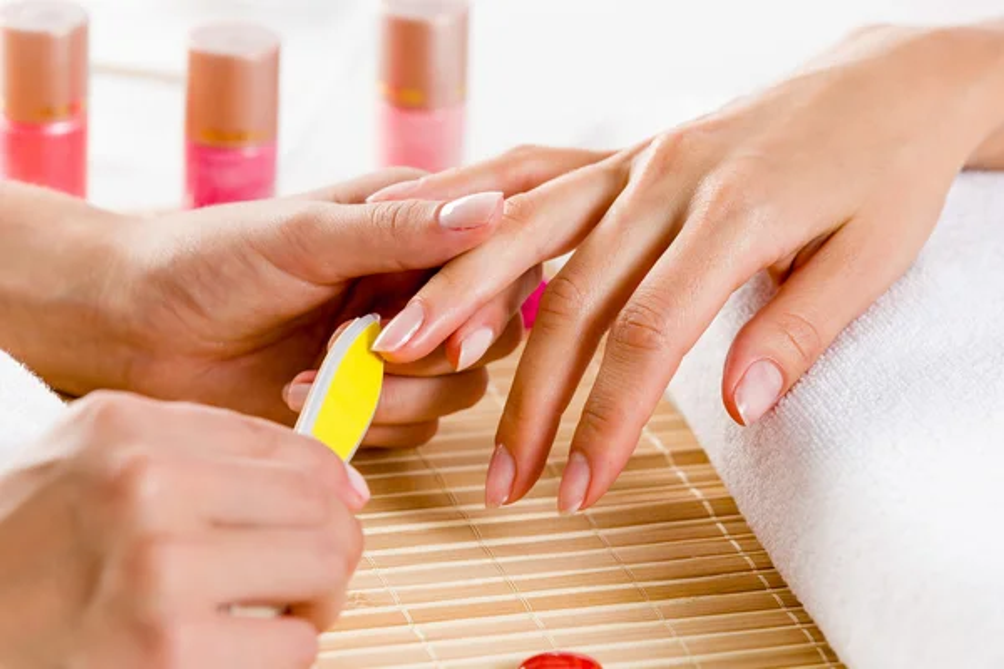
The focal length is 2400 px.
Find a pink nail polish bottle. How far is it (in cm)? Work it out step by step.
Pixel: (231, 114)
Opposite edges: (226, 201), (236, 24)
Span in pixels = sqrt((236 - 226)^2 + (201 - 24)^2) = 177 px
Physical span ≈ 6.0 cm
Depth = focal length * physical span / span in pixels = 2400 * 6.0 / 177 = 81.4 cm
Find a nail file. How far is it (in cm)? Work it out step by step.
Pixel: (342, 403)
Opposite edges: (258, 614), (375, 316)
Span in pixels = sqrt((375 - 258)^2 + (614 - 316)^2) = 320 px
Physical span ≈ 8.0 cm
Depth = focal length * physical span / span in pixels = 2400 * 8.0 / 320 = 60.0 cm
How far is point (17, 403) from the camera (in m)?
0.571
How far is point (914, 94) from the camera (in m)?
0.681
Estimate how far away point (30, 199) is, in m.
0.688
